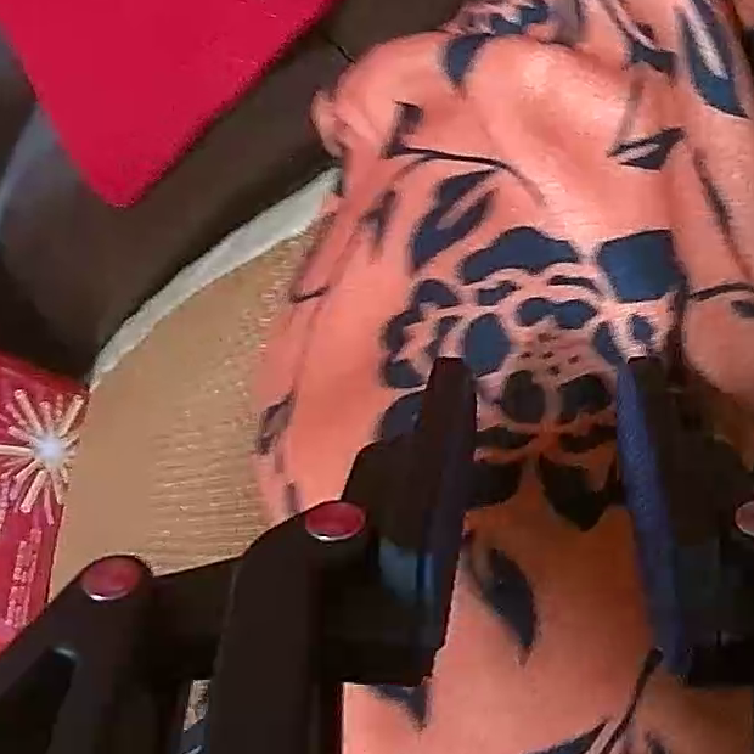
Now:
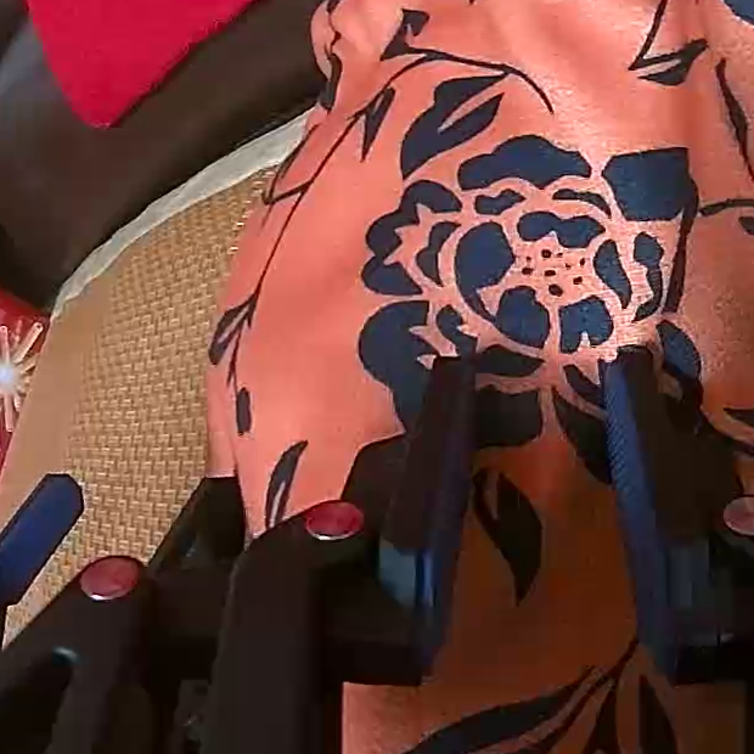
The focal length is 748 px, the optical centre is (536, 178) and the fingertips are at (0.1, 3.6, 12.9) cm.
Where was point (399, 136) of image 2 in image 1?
[404, 237]
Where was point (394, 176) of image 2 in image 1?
[402, 277]
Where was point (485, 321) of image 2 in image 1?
[489, 405]
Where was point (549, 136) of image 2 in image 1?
[539, 227]
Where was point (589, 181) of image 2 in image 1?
[580, 267]
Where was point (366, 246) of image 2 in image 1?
[381, 345]
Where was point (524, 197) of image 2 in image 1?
[520, 286]
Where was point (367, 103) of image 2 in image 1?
[374, 205]
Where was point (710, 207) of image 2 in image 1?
[702, 293]
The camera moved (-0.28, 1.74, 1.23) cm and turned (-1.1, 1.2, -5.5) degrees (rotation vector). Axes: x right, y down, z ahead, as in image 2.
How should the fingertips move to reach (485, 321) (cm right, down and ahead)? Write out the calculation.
Same point in image 1: (489, 405)
Lens distortion: too large to triangulate
Estimated depth ≈ 12.2 cm
Right of the camera = (x - centre x) * depth / focal length = (485 - 536) * 12.2 / 748 = -0.8 cm
Down from the camera = (y - centre y) * depth / focal length = (321 - 178) * 12.2 / 748 = 2.3 cm
From the fingertips = (right, down, depth) - fingertips = (-0.8, 2.3, 12.2) - (0.1, 3.6, 12.9) = (-0.9, -1.3, -0.7) cm
Is that point where the fingertips would close? maybe
